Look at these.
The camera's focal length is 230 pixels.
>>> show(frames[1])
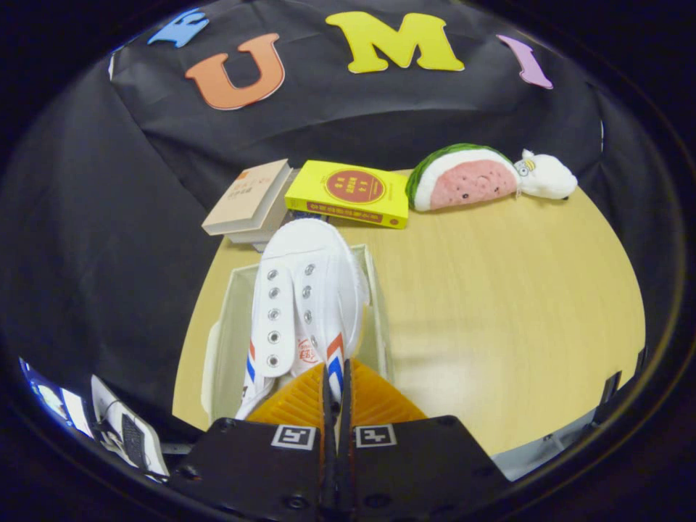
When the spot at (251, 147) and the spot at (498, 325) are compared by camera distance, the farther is the spot at (251, 147).
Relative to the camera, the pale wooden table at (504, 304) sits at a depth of 33.6 cm.
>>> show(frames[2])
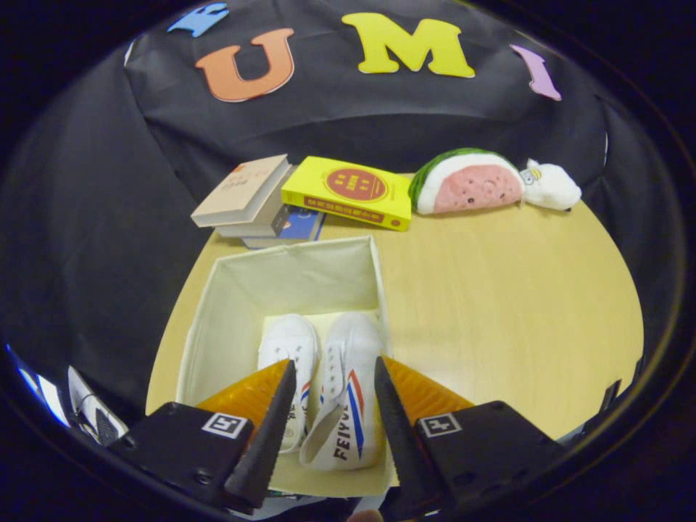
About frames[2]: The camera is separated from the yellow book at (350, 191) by 46.6 cm.
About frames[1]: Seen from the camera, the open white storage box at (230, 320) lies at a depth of 26.9 cm.
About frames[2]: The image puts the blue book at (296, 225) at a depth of 47.1 cm.
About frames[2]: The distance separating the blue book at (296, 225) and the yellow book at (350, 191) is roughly 13.9 cm.
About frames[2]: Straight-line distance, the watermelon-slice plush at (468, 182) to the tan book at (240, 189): 50.0 cm.
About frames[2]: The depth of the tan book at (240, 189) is 47.7 cm.
